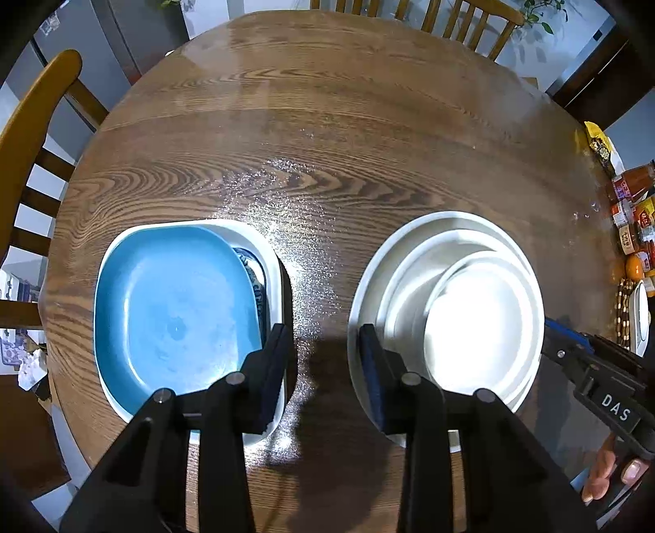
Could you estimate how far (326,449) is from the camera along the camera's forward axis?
0.146m

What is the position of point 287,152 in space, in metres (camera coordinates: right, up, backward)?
(-0.034, 0.097, -0.194)

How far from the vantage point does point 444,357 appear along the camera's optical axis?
0.387 feet

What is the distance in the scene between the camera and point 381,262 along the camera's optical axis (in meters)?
0.118

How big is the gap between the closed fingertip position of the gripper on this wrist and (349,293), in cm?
4.8

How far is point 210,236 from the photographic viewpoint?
0.444ft

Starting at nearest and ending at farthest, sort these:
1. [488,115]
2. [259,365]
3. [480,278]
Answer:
1. [259,365]
2. [480,278]
3. [488,115]

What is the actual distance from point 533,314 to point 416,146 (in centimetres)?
17.8

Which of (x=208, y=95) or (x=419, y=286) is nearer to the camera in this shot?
(x=419, y=286)

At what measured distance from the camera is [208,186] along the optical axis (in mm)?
181

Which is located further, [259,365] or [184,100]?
[184,100]

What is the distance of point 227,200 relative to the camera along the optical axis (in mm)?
180

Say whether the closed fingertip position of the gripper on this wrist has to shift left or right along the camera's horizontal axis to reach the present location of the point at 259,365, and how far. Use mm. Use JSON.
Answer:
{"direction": "left", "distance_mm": 24}

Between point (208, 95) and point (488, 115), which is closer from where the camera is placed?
point (208, 95)

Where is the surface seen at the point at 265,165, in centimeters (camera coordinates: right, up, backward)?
(-5.2, 8.3, -18.9)

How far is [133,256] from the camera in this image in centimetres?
14.1

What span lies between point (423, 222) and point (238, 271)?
0.347 ft

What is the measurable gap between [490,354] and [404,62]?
358mm

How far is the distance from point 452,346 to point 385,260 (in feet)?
0.200

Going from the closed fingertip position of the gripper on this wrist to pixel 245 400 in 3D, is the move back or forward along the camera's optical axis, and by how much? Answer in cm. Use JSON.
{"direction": "back", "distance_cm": 6.4}

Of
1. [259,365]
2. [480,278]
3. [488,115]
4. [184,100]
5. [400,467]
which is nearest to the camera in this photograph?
[259,365]

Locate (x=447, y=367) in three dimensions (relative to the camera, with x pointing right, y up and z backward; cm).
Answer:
(6.3, -5.3, -11.5)

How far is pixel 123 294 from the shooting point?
0.139 metres

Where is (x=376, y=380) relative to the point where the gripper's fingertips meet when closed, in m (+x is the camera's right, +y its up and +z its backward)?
(0.017, -0.003, 0.052)

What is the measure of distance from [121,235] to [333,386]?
18.7 cm

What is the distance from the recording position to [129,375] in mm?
126

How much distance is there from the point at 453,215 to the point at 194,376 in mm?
190
